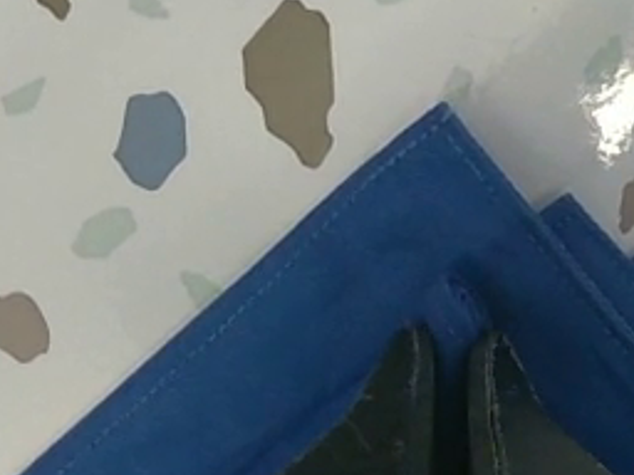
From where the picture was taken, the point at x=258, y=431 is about 16 centimetres away.
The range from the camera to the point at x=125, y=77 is 17 centimetres.
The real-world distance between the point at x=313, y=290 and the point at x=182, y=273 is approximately 2 centimetres.
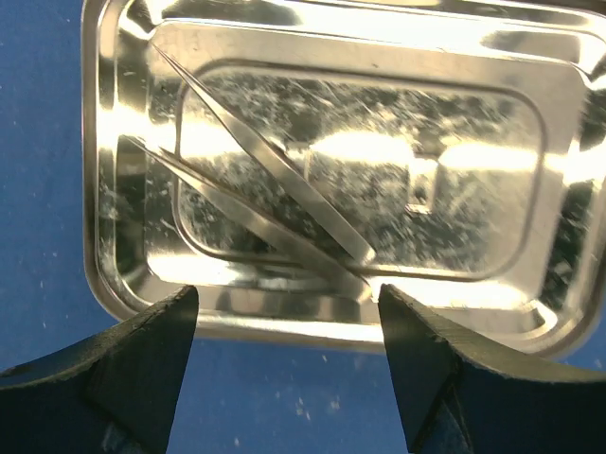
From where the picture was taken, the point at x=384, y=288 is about 14 centimetres away.
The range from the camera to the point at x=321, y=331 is 18 centimetres.
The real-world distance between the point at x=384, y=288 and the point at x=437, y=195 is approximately 6 centimetres.
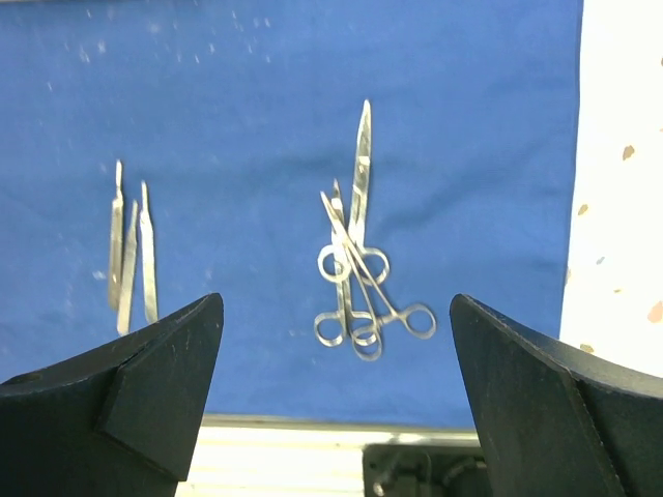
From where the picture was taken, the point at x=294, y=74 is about 30 centimetres away.
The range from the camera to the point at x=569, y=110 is 28 centimetres.
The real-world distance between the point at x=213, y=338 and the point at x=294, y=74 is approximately 23 centimetres.
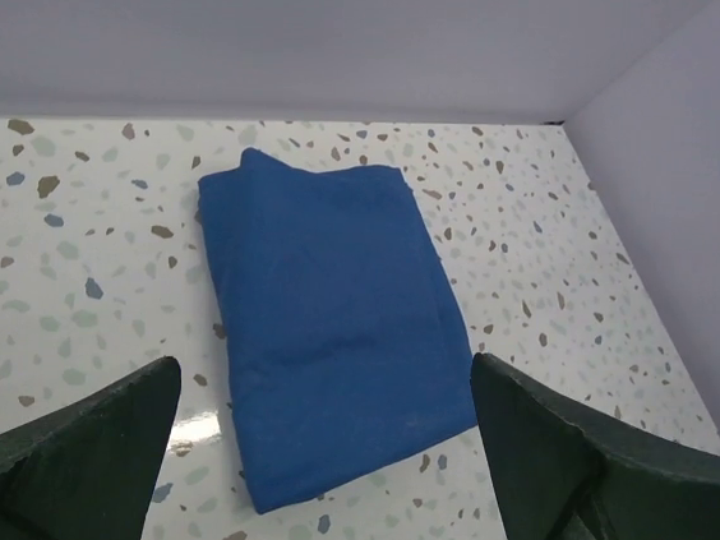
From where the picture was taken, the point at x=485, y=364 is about 13 centimetres away.
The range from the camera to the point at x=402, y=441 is 45 centimetres.
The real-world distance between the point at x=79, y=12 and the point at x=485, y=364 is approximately 45 centimetres.
